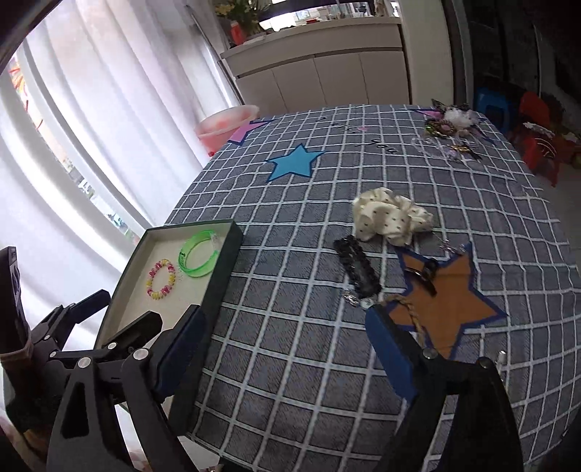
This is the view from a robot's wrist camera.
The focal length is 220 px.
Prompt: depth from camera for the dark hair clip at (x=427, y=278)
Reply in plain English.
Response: Roughly 19.3 cm.

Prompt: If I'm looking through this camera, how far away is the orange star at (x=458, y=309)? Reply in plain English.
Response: It's about 17.1 cm away.

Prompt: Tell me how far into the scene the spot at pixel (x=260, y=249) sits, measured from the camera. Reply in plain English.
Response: Around 29.9 cm.

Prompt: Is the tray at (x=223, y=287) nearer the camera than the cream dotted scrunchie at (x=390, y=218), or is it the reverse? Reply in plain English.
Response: The cream dotted scrunchie is closer.

